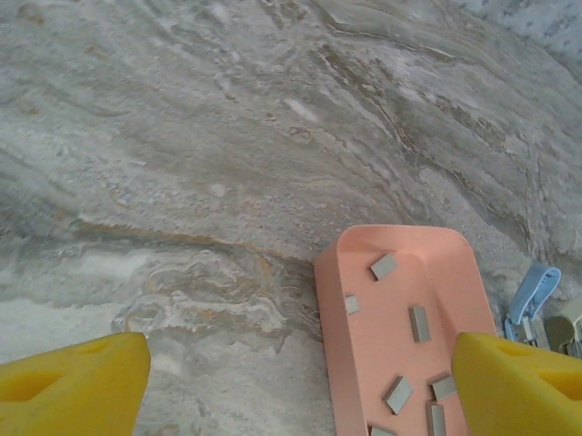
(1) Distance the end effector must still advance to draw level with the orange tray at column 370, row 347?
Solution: 12.7 cm
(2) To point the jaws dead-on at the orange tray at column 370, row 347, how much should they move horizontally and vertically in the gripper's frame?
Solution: right by 5.2 cm and down by 12.6 cm
